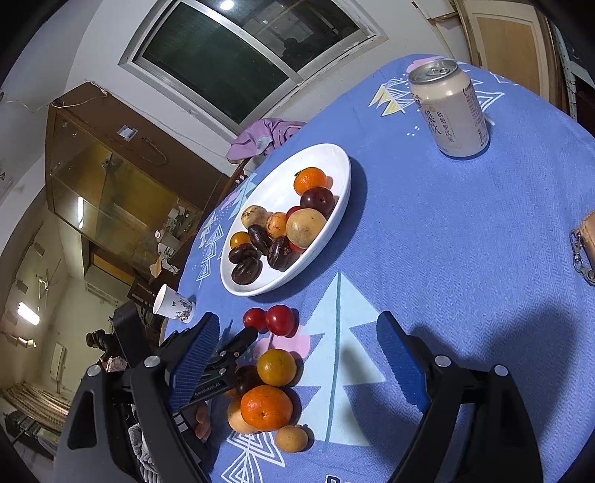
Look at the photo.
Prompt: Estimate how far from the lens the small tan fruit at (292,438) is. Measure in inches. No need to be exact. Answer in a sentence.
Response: The camera is separated from the small tan fruit at (292,438) by 6 inches.

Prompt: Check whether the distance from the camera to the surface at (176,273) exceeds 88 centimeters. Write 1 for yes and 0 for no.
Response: 1

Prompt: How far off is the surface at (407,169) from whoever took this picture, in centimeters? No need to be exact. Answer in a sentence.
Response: The distance from the camera to the surface at (407,169) is 23 centimeters.

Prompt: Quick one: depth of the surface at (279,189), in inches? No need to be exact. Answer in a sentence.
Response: Along the camera's viewing axis, the surface at (279,189) is 16 inches out.

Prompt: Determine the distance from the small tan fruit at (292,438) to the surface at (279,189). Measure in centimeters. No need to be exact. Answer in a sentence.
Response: distance from the small tan fruit at (292,438) to the surface at (279,189) is roughly 37 centimeters

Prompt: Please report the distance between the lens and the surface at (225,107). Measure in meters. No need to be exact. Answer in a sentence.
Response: From the viewpoint of this photo, the surface at (225,107) is 1.27 meters away.

